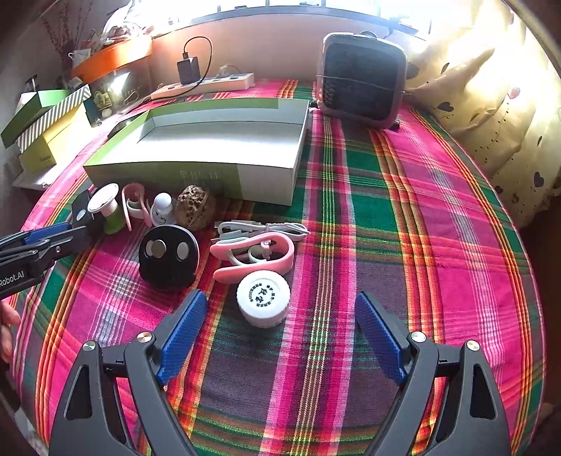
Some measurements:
lens-to-point (124, 155) distance = 225 mm
point (139, 220) or point (326, 295) farther away = Point (139, 220)
distance from camera to point (153, 101) = 393 mm
estimated depth of point (100, 168) = 160 mm
camera range to point (376, 206) = 163 mm
depth reading for point (251, 279) = 107 mm
